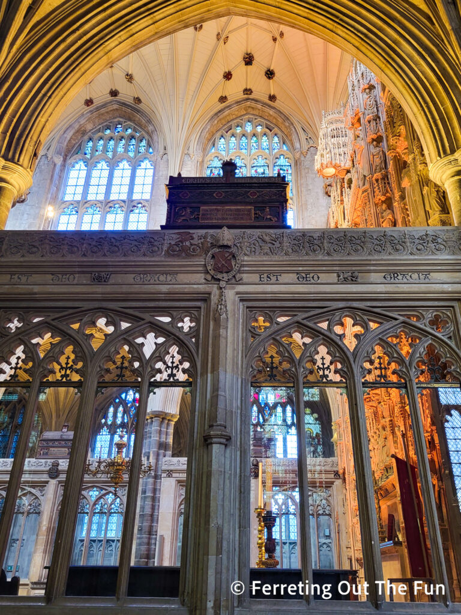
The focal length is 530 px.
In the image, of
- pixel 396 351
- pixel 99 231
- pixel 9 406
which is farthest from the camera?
pixel 9 406

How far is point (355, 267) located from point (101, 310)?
345 cm

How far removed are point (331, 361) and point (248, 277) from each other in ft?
5.18

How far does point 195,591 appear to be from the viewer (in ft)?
17.5

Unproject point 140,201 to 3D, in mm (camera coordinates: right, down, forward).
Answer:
(-3947, -4629, 23031)

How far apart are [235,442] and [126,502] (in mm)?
1346

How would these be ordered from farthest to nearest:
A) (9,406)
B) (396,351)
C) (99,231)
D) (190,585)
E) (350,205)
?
(9,406) → (350,205) → (99,231) → (396,351) → (190,585)

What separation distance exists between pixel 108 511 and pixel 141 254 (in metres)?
14.3

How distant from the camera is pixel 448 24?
8250 millimetres

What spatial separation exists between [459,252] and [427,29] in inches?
166

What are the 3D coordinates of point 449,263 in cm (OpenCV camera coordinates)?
(289, -58, 696)

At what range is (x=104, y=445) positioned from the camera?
2241 cm

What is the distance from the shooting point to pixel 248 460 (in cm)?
598

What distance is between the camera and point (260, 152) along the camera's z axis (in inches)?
967

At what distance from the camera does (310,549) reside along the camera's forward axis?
558cm

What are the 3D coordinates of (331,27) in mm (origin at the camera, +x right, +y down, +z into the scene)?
(1860, -5150, 9695)

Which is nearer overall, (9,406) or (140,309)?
(140,309)

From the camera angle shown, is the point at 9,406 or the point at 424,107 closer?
the point at 424,107

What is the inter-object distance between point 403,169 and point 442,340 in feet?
21.2

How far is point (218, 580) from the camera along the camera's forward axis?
5.27 metres

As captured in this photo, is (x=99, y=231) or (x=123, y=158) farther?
(x=123, y=158)

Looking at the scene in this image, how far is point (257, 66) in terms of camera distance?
24.5m

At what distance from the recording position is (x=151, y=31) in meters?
10.3
